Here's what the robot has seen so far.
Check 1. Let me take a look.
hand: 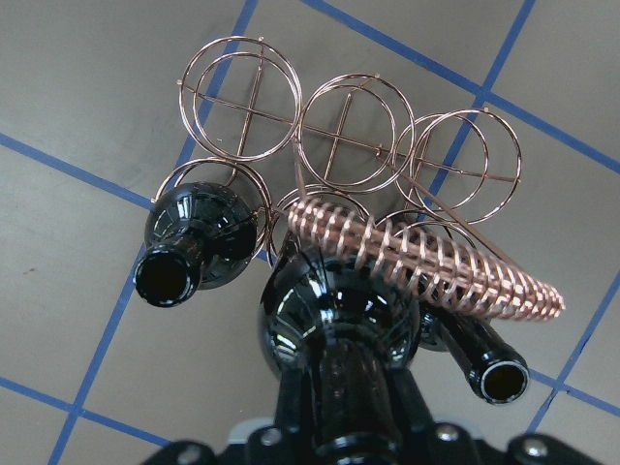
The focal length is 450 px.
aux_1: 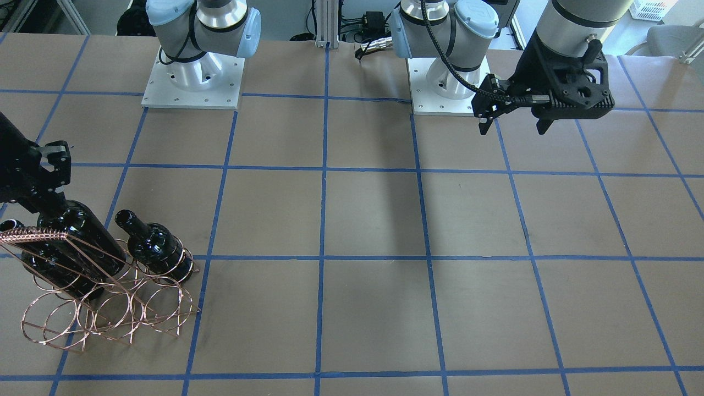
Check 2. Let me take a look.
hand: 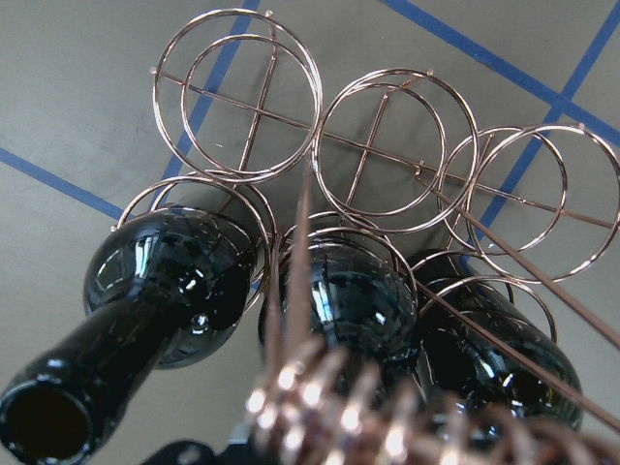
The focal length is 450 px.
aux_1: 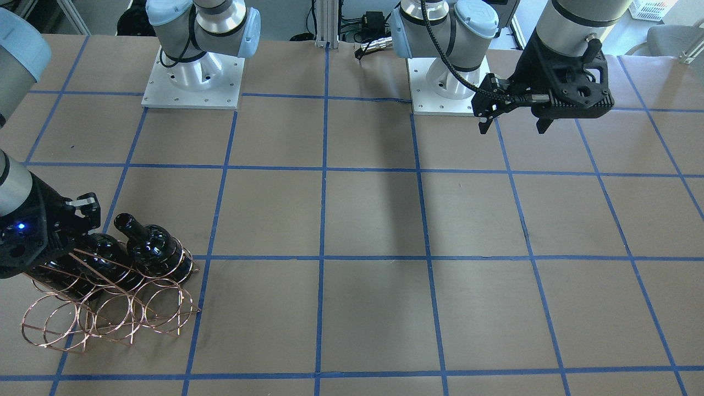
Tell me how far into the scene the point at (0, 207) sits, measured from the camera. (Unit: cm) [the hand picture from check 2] roughly 35.4 centimeters
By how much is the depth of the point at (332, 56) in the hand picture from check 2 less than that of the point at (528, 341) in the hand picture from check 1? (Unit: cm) 16.4 centimeters
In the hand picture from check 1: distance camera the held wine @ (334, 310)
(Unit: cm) roughly 17.6 centimeters
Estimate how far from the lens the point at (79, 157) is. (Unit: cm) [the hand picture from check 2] roughly 34.6 centimeters
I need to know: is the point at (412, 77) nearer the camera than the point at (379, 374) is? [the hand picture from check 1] no
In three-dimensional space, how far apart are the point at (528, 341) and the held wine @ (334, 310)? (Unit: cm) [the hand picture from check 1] roughly 40.2 centimeters
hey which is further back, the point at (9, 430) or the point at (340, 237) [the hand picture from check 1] the point at (9, 430)
